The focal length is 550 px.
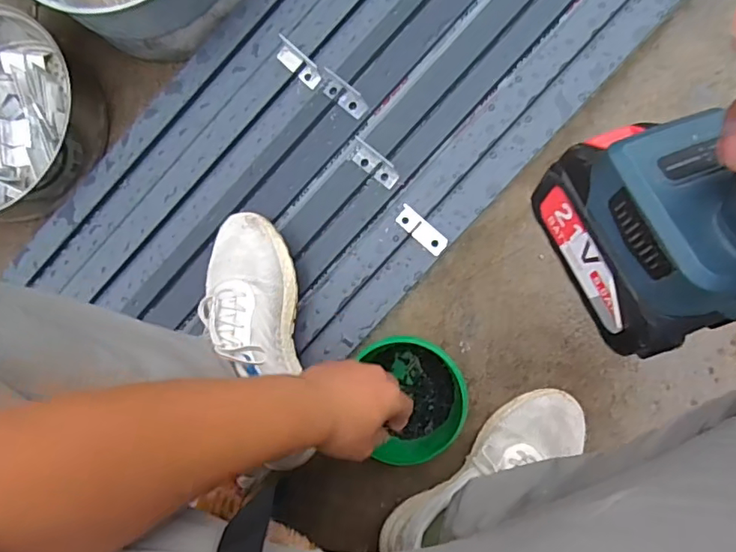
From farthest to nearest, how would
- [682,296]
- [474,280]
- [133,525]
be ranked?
[474,280] → [133,525] → [682,296]

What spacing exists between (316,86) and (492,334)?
0.366 meters

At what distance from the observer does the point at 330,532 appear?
656 mm

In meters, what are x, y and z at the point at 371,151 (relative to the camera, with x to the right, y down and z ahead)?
(0.004, -0.145, 0.641)

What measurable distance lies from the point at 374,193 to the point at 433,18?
8.45 inches

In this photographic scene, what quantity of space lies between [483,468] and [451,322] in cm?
17.5

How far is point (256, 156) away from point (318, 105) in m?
0.096

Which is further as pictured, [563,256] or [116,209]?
[116,209]

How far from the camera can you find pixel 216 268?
0.612m

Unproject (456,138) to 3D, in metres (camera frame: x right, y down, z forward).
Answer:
(0.102, -0.159, 0.636)

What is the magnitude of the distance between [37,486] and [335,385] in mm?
217

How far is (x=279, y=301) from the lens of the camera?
1.956ft

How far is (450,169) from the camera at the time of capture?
2.088ft

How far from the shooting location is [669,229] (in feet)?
0.781

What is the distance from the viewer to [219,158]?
679 millimetres

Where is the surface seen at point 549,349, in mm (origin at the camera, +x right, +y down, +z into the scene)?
(210, 85, 639)

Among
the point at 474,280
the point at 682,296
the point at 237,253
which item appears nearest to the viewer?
the point at 682,296

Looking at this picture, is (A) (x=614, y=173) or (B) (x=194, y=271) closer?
(A) (x=614, y=173)

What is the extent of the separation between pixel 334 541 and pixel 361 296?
0.293 metres

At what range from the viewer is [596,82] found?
0.611 metres

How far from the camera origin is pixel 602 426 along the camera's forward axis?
2.078ft

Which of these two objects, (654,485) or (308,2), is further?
(308,2)

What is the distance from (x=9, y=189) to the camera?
75.3cm
